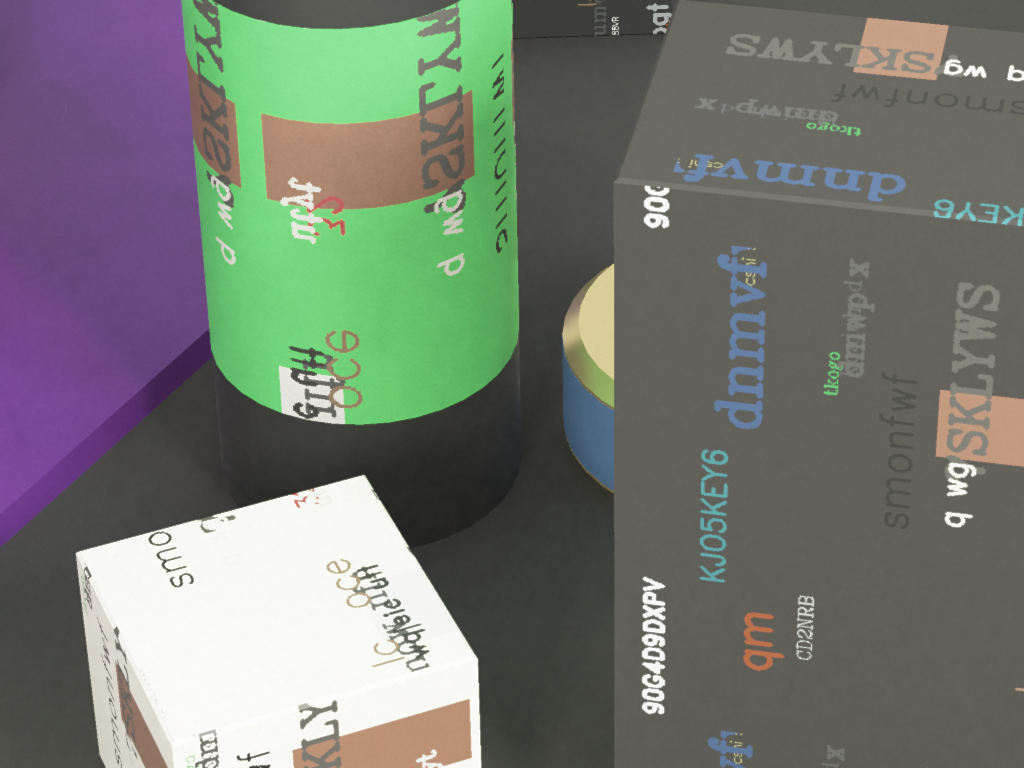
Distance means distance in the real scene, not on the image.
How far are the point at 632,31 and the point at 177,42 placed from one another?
0.441 feet

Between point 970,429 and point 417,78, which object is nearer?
point 970,429

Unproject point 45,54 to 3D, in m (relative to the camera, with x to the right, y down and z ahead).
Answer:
(-0.136, -0.096, 1.057)

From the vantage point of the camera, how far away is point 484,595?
87.5 centimetres

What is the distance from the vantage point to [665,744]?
2.559ft

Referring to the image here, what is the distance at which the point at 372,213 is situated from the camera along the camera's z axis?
2.717 feet

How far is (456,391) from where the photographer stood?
2.849 feet

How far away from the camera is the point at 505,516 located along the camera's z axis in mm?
899

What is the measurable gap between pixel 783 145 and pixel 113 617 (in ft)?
0.603

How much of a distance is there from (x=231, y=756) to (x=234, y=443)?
0.151 m

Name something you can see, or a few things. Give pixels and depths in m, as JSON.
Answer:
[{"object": "box", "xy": [277, 643], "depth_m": 0.769}]

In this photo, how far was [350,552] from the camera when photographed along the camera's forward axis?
0.793 m

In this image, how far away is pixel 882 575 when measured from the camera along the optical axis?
2.424 ft

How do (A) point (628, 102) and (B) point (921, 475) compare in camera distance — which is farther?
(A) point (628, 102)

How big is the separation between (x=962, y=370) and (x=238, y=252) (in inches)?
8.30

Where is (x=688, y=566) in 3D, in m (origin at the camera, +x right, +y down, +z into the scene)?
(0.036, 0.038, 0.749)

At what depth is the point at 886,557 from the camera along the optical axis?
2.414 feet

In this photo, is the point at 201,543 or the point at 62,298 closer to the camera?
the point at 201,543
